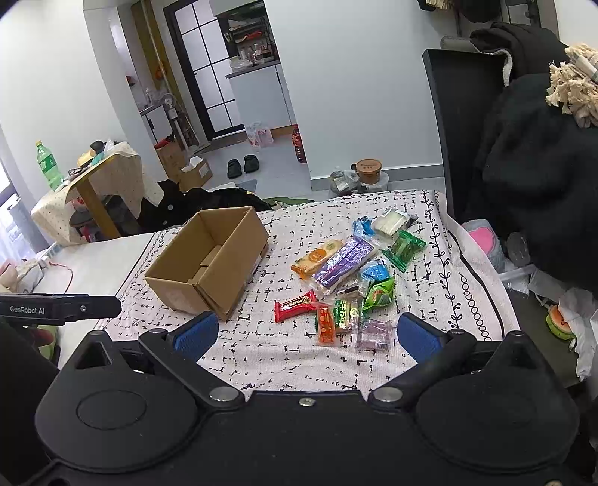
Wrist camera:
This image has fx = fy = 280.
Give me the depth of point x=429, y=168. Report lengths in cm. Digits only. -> 152.3
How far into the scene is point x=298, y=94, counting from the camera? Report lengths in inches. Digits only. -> 53.5
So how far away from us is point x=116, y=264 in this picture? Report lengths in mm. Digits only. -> 733
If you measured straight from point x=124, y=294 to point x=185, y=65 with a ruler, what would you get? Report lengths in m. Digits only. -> 3.297
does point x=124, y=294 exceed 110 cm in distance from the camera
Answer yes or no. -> No.
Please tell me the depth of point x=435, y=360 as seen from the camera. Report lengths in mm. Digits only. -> 71
